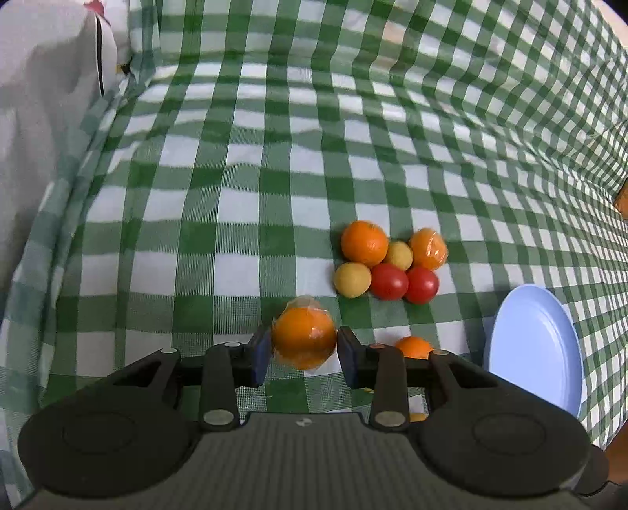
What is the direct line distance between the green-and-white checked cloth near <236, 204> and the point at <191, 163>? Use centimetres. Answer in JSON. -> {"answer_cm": 6.1}
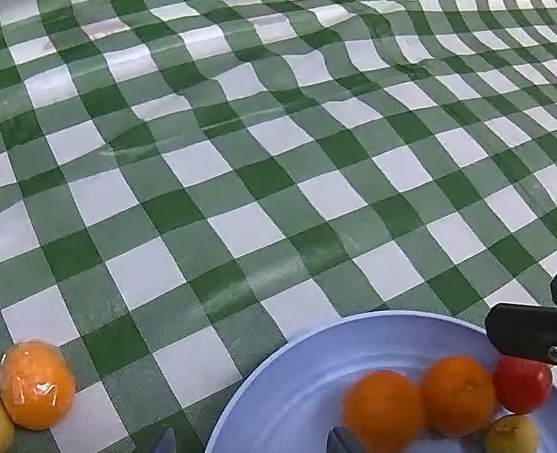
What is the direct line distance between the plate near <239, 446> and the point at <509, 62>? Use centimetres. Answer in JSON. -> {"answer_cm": 46.2}
